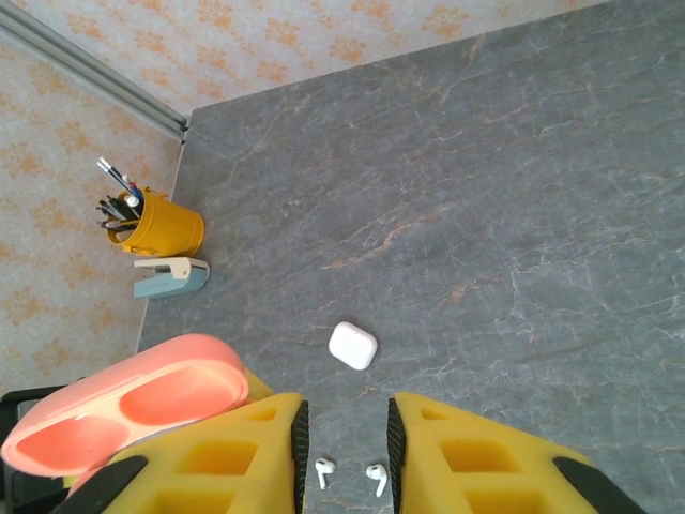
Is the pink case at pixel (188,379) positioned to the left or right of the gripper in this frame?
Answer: Left.
